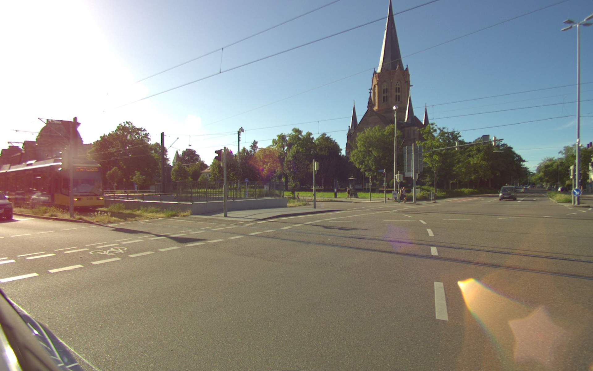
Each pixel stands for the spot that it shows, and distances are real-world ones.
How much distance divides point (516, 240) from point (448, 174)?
185 feet

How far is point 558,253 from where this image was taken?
648 centimetres

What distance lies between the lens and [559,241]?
7.63 meters

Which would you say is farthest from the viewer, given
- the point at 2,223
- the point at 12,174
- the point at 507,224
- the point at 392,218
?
the point at 12,174

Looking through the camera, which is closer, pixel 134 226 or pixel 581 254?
pixel 581 254

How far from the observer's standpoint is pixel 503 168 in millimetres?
75404

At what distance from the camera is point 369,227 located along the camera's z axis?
34.6 ft

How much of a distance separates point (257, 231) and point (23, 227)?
33.0 feet

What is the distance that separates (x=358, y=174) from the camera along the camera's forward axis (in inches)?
2945

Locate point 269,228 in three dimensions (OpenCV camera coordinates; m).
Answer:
(-0.81, 1.51, 10.95)

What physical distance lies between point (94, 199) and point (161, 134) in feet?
46.1

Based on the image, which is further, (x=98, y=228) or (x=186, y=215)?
(x=186, y=215)

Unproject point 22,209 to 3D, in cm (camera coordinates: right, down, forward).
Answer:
(-1752, 156, 2003)

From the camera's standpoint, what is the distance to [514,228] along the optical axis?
989 centimetres

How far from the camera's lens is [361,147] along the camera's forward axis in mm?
70588

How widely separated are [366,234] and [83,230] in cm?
1003

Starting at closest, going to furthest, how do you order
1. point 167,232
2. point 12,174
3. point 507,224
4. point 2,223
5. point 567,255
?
point 567,255
point 167,232
point 507,224
point 2,223
point 12,174

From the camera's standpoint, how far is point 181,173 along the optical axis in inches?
2350

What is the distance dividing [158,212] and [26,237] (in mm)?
7491

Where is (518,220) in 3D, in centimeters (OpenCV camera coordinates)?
(946, 145, 1287)

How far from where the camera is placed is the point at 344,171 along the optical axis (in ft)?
255

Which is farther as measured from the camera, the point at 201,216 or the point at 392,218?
the point at 201,216

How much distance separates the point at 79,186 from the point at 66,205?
1375mm
